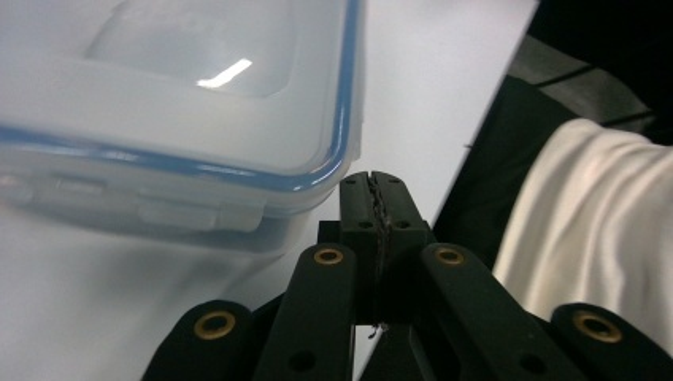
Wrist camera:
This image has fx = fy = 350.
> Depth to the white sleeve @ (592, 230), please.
19.9 centimetres or so.
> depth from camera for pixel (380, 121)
I'd say 19.1 centimetres.
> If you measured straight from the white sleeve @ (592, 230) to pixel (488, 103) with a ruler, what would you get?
Around 9.7 centimetres, point to point.
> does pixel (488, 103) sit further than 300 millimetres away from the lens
no
